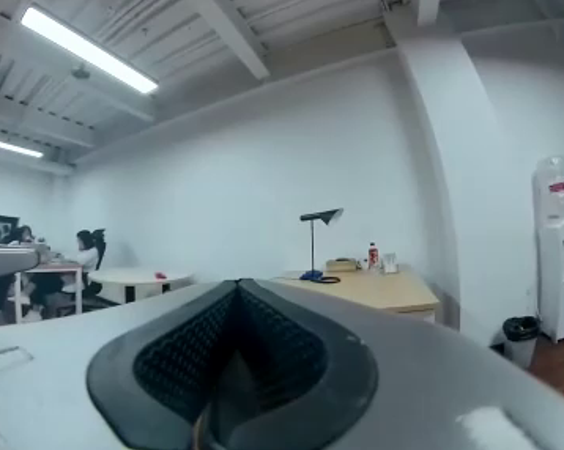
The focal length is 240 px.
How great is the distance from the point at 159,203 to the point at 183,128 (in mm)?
1040

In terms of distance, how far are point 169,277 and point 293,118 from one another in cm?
188.2

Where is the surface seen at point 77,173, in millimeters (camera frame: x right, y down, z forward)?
(-4097, -831, 3671)

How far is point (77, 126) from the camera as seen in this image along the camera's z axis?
2.956 metres

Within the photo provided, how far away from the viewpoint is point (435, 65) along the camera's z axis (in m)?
1.524

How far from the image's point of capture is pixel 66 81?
157.0 cm

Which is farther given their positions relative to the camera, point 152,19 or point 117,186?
point 117,186

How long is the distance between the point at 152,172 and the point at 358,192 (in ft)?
8.468

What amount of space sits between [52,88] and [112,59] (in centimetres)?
202.6

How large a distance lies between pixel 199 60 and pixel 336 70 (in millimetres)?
1512

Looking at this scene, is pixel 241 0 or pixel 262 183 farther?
pixel 262 183

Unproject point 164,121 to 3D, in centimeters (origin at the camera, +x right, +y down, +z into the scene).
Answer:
(-153.6, -131.8, 265.9)

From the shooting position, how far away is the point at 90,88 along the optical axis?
1.815 metres

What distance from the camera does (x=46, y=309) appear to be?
85.07 inches

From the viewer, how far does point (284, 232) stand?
226.3 centimetres

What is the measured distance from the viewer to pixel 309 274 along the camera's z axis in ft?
5.927

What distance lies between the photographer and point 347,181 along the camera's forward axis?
2.056m

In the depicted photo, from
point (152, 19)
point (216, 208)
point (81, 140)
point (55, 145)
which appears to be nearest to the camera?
point (152, 19)

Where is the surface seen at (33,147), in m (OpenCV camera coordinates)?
(-5.196, -1.331, 3.193)

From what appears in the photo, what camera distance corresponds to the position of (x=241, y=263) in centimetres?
241.2

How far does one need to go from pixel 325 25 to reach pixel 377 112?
40.39 inches

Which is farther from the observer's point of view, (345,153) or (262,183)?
(262,183)

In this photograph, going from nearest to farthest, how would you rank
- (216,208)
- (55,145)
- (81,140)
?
(216,208) < (81,140) < (55,145)
